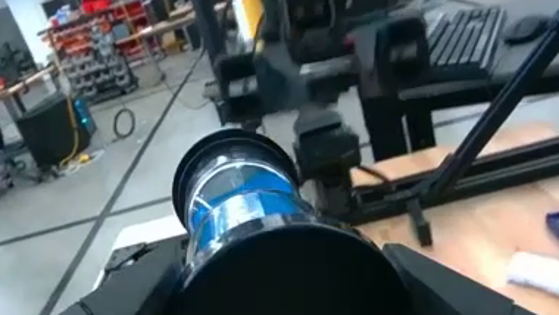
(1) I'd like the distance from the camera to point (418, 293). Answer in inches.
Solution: 3.4 inches
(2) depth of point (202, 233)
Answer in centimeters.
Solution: 10.3 centimeters
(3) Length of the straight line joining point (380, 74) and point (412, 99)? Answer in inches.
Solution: 21.4 inches
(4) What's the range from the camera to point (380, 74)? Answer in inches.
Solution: 18.1 inches
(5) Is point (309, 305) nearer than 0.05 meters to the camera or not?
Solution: No
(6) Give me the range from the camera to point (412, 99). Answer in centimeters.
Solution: 97.5 centimeters
